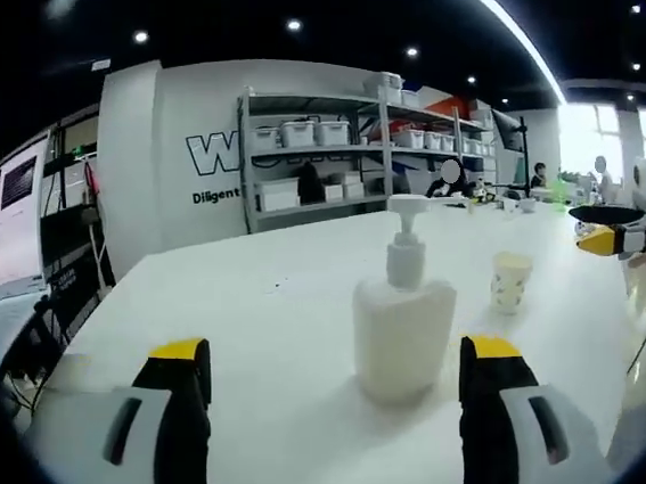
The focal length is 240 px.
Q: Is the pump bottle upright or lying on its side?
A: The pump bottle is upright.
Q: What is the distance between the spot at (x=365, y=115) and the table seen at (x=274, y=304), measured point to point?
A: about 354.5 centimetres
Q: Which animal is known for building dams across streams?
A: The beaver
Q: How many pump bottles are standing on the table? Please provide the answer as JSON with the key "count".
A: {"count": 1}
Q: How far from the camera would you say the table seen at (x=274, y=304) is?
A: about 41.6 centimetres
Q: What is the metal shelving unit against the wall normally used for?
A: Storing items
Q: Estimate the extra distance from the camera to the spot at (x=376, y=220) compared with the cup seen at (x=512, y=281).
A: about 81.8 centimetres
